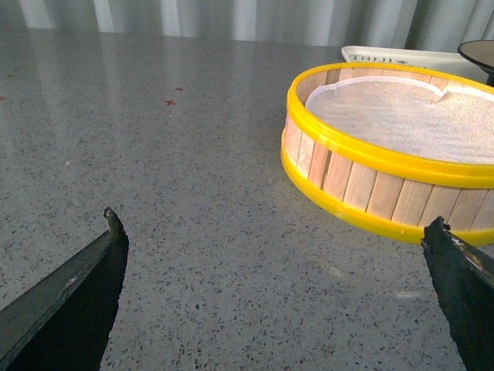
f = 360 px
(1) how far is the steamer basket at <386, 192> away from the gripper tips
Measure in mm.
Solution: 169
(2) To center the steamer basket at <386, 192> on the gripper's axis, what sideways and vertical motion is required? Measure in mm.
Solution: 92 right, 70 down
